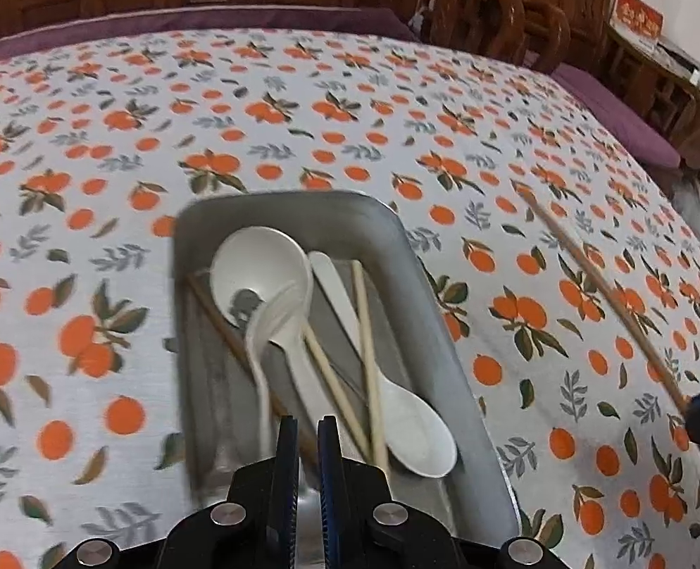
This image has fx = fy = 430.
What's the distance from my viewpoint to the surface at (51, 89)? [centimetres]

About 37.9 cm from the camera.

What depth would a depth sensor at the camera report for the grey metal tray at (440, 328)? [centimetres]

I'd estimate 20.4 cm.

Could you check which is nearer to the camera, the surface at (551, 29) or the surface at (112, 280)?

The surface at (112, 280) is nearer.

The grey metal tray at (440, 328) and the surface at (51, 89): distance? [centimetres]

That's roughly 49.2 cm.

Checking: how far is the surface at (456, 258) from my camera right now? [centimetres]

31.0 cm or so.

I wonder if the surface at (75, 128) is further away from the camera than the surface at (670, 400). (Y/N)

Y.

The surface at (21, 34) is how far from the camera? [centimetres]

About 77.9 cm from the camera.

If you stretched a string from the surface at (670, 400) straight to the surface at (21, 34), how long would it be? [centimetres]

Approximately 147.7 cm.

